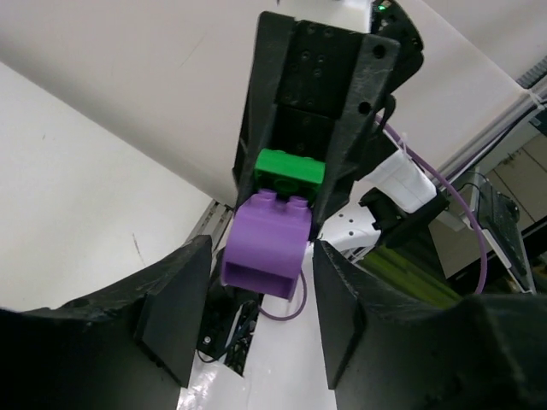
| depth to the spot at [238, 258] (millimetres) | 135 |
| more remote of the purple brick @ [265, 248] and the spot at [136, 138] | spot at [136, 138] |
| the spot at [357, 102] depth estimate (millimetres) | 184 |
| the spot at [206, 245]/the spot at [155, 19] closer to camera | spot at [206, 245] |
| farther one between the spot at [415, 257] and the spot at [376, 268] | spot at [415, 257] |
